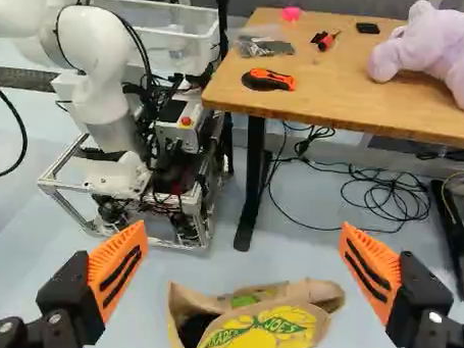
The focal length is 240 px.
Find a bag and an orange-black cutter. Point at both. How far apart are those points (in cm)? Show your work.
Bag: at (248, 339), depth ≈ 68.0 cm
Orange-black cutter: at (269, 80), depth ≈ 51.9 cm
Offset across the image ≈ 66.3 cm
Depth offset = 68.0 - 51.9 = 16.1 cm
Straight-line distance = √(offset across the image² + depth offset²) = √(66.3² + 16.1²) = 68.2 cm
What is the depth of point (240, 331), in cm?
65.9
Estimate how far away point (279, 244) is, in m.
1.041
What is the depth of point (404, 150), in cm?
118.4
